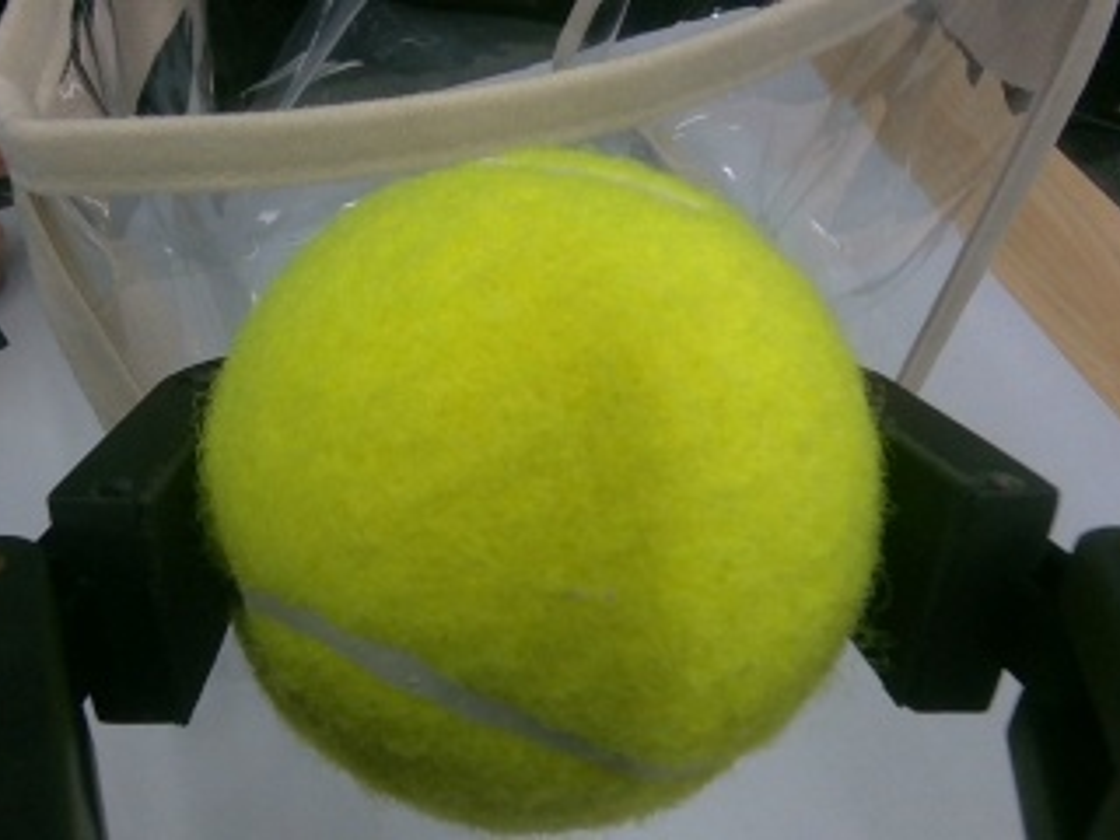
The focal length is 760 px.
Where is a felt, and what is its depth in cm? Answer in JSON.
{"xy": [544, 488], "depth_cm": 6.2}
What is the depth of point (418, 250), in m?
0.069
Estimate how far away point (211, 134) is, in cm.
9.6
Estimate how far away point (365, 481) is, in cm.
6.4
